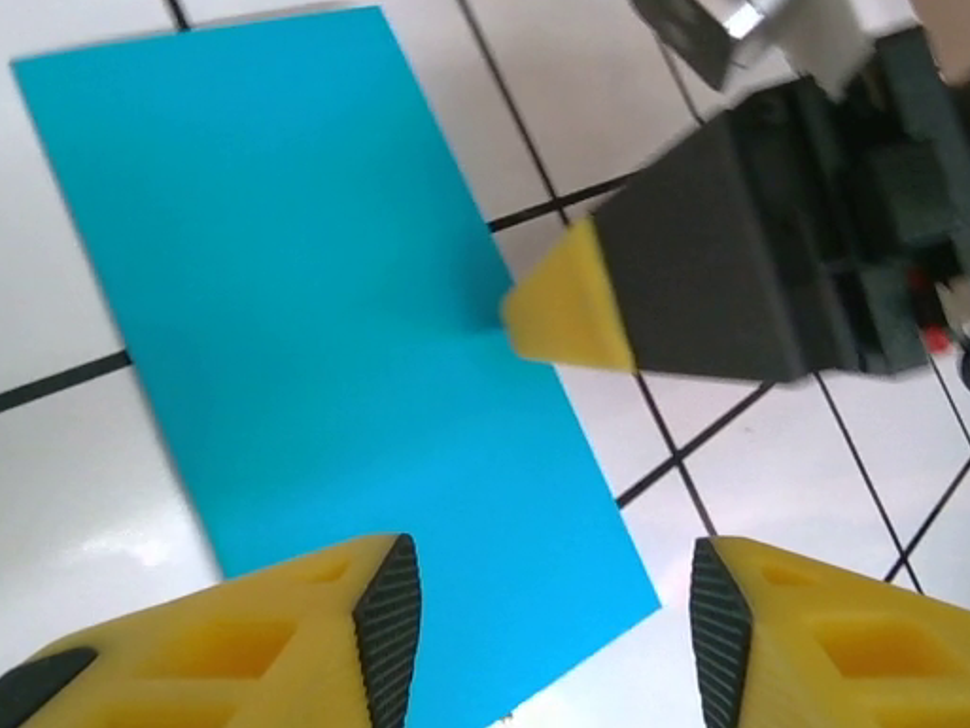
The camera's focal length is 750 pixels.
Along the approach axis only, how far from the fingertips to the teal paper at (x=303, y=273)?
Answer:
approximately 11.7 centimetres
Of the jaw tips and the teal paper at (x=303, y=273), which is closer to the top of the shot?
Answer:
the teal paper at (x=303, y=273)
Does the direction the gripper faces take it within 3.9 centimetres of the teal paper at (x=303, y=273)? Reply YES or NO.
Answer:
NO
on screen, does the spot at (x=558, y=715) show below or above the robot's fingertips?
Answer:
below
